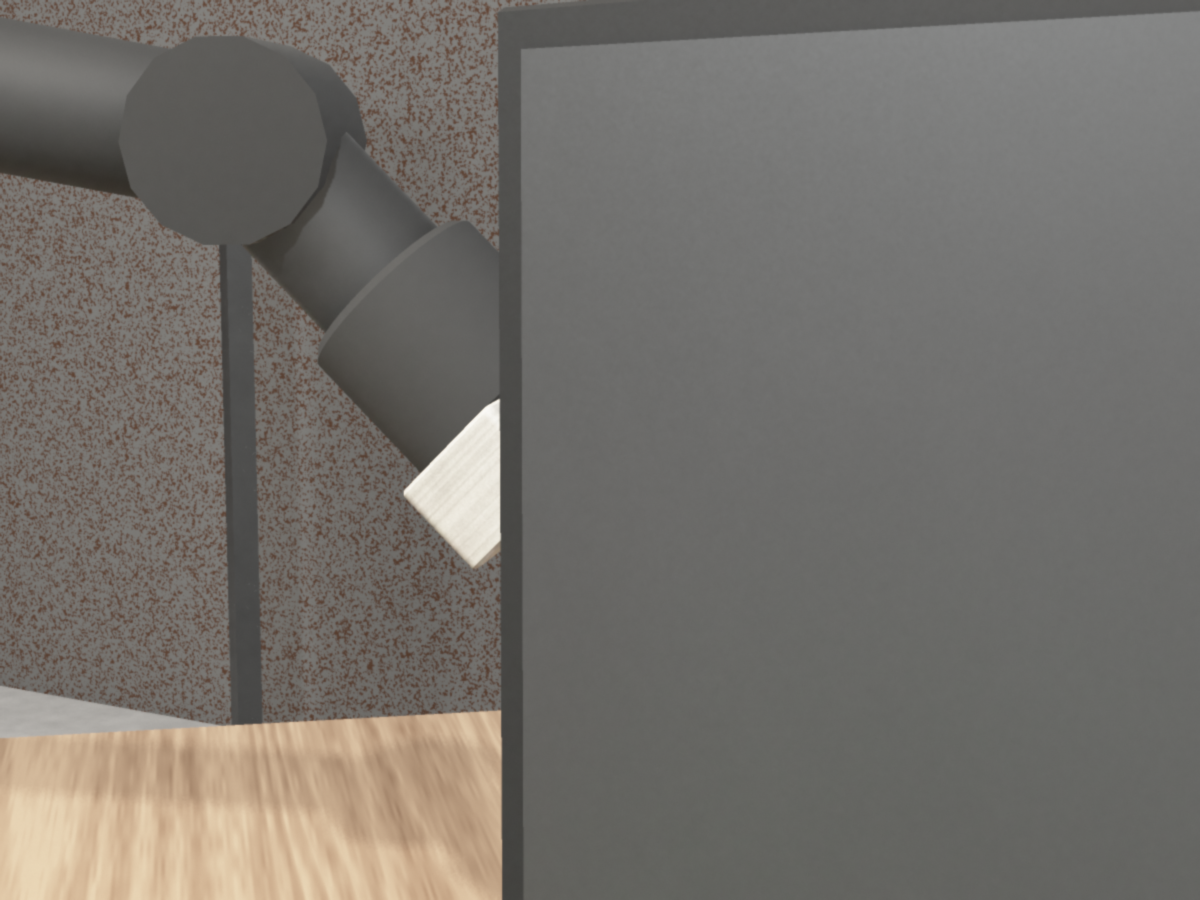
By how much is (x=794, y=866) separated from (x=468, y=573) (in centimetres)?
311.3

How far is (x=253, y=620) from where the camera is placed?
278.3cm

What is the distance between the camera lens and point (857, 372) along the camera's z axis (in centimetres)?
35.3

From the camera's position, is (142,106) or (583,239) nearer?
(583,239)

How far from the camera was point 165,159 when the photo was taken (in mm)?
658

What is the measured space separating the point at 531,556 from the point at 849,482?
0.328 ft

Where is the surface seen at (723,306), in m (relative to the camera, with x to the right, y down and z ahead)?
(0.023, -0.027, 0.380)

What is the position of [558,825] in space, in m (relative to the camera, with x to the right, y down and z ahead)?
(-0.009, 0.081, 0.438)

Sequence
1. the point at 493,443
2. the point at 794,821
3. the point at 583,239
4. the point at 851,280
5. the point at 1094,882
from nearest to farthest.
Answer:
the point at 1094,882
the point at 851,280
the point at 794,821
the point at 583,239
the point at 493,443

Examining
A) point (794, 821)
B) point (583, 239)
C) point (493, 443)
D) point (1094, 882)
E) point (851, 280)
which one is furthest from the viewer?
point (493, 443)

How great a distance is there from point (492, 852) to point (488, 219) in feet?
7.704

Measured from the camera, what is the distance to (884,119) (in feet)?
1.125

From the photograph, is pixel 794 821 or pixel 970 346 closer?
pixel 970 346

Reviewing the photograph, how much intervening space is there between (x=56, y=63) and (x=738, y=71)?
365 millimetres

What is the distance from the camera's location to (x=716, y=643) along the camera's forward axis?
39.0cm

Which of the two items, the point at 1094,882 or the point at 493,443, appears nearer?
the point at 1094,882

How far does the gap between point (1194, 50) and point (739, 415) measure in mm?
117

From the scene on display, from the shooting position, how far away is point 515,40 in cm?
42.4

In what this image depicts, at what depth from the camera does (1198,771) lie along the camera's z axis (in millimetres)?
304

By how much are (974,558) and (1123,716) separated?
3.7 cm

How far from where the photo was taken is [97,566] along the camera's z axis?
3896 mm

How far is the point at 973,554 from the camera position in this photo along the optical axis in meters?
0.336

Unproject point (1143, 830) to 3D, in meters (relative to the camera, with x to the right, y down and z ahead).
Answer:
(0.084, 0.059, 0.314)
